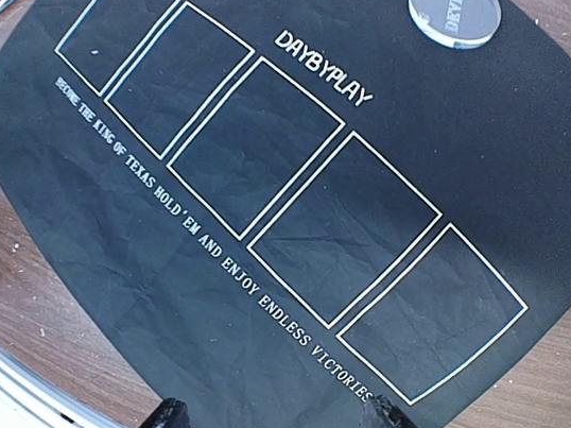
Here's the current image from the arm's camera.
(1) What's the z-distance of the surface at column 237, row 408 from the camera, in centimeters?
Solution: The camera is 22.2 cm from the surface at column 237, row 408.
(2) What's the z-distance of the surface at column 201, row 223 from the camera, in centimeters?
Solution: The camera is 22.6 cm from the surface at column 201, row 223.
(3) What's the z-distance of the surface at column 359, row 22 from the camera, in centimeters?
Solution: The camera is 20.3 cm from the surface at column 359, row 22.
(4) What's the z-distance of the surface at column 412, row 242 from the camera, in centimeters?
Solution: The camera is 19.9 cm from the surface at column 412, row 242.
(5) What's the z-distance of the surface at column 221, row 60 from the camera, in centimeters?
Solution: The camera is 22.1 cm from the surface at column 221, row 60.
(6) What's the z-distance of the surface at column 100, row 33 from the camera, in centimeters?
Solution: The camera is 23.4 cm from the surface at column 100, row 33.
